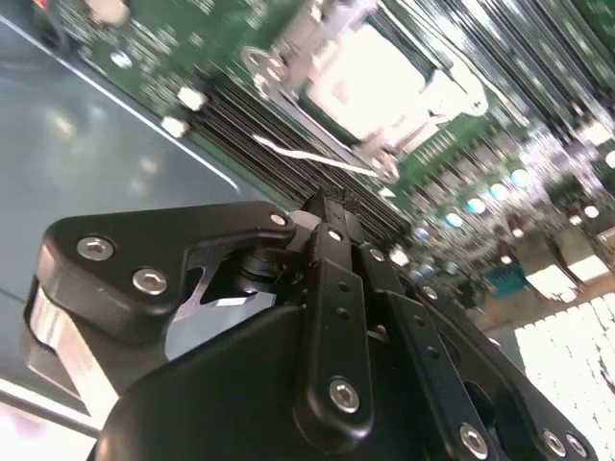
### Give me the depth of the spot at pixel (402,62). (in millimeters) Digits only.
166

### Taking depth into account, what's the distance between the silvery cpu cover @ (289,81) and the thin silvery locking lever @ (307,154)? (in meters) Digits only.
0.04

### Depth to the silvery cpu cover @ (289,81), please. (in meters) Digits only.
0.18

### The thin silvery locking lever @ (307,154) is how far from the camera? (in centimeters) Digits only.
21

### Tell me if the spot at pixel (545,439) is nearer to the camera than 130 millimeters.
Yep

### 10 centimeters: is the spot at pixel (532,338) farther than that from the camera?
Yep

